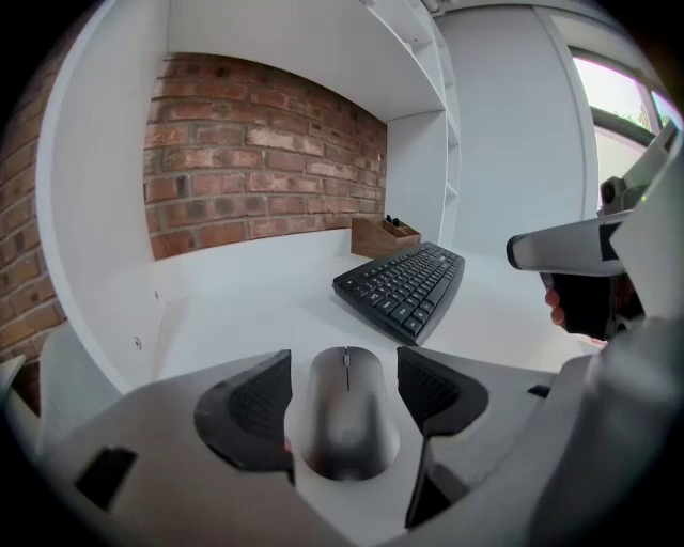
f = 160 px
distance from the point at x=492, y=296 to the white counter at x=247, y=309: 452 millimetres.
greater camera distance (the point at x=254, y=294, the point at x=386, y=312): The point at x=254, y=294.
distance from camera to the white counter at x=247, y=309: 221 millimetres.
the point at x=284, y=324 distance from lens: 197 millimetres.
